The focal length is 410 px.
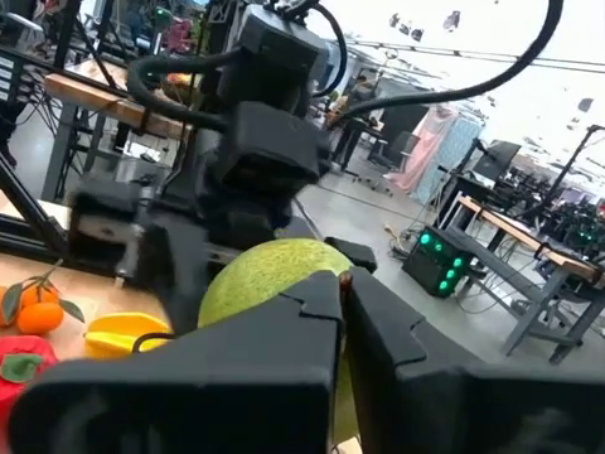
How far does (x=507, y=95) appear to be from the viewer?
4731 mm

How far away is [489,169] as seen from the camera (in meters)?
3.948

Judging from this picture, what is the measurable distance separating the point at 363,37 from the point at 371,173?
1.846m

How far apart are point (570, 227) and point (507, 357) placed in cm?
110.1

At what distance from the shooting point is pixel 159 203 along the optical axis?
0.238m

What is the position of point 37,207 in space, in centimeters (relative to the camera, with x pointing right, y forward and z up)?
(-35.8, 52.6, 2.6)

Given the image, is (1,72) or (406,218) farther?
(406,218)

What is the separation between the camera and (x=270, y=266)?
11.4 centimetres

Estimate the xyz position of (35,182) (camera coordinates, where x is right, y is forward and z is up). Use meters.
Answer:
(-1.488, 2.178, 0.249)

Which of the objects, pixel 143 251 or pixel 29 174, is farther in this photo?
pixel 29 174

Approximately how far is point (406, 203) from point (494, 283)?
1807 mm

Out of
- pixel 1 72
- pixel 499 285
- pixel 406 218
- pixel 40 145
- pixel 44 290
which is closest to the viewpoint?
pixel 44 290

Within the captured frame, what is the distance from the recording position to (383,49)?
5443mm

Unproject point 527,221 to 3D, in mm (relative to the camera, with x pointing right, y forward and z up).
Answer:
(1918, 3519, 48)

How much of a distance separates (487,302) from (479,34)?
322.7cm

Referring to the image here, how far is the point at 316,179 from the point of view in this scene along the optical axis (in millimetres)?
235

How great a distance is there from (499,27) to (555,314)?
3416 millimetres

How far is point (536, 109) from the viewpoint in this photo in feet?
14.876

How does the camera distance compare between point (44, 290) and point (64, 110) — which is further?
point (64, 110)

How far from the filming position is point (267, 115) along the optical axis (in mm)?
227

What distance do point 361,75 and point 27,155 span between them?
4221 millimetres

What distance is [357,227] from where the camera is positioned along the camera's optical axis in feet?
13.341

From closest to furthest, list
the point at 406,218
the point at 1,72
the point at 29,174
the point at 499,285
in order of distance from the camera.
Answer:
the point at 1,72 → the point at 29,174 → the point at 499,285 → the point at 406,218
